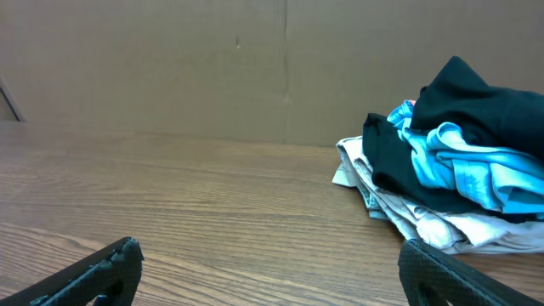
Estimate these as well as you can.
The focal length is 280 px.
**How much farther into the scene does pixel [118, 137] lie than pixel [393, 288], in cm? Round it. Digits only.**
42

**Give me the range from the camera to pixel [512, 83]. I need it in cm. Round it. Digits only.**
49

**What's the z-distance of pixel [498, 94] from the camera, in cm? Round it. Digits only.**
31

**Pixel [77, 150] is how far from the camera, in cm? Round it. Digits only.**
64

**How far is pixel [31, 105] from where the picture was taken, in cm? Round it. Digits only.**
80

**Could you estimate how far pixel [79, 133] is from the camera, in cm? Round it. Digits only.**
75

